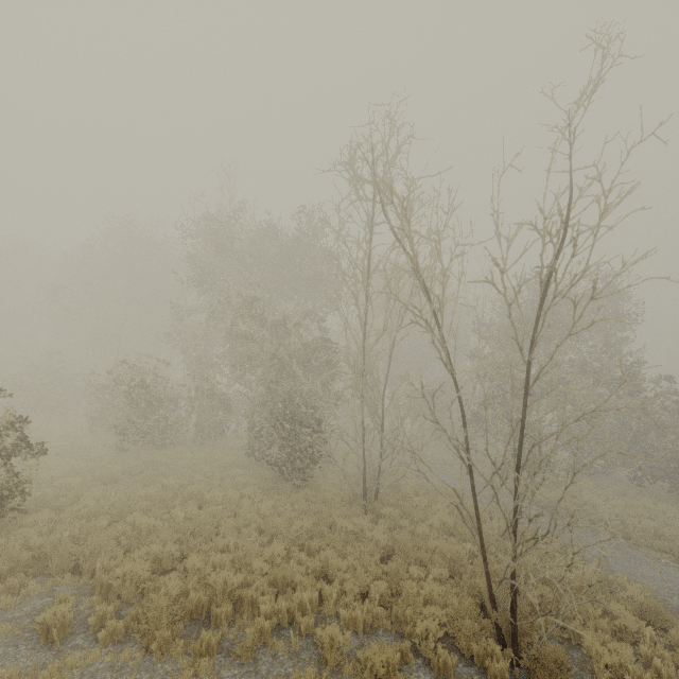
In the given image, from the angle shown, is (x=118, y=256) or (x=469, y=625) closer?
(x=469, y=625)

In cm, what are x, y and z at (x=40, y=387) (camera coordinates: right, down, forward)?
(-2019, 326, 2295)

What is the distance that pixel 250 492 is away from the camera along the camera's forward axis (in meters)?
12.7

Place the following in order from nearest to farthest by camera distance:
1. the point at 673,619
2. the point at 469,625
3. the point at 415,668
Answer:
the point at 415,668 → the point at 469,625 → the point at 673,619

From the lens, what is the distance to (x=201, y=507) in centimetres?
1169

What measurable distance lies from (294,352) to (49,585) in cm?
1208

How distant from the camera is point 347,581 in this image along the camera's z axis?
24.1 ft

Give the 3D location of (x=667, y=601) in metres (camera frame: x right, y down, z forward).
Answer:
(8.27, 6.59, 8.55)

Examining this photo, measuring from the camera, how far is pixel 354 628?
634 cm

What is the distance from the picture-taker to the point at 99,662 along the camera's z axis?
5.14 meters

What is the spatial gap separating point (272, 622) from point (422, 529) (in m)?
5.73

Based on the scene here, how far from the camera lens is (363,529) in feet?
33.3

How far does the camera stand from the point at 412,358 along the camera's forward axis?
104 ft

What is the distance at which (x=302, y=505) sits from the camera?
455 inches

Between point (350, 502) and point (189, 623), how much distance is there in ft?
24.5

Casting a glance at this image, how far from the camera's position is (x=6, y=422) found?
759 cm

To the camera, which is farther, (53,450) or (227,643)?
(53,450)

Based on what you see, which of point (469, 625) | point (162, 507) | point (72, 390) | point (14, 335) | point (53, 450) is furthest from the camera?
point (14, 335)

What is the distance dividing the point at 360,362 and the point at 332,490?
5.17 metres

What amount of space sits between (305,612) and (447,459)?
17494 millimetres

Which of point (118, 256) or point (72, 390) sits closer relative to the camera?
point (72, 390)

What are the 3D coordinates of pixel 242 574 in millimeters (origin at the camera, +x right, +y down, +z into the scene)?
(-2124, 5143, 7430)

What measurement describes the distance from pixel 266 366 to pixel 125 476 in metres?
7.13
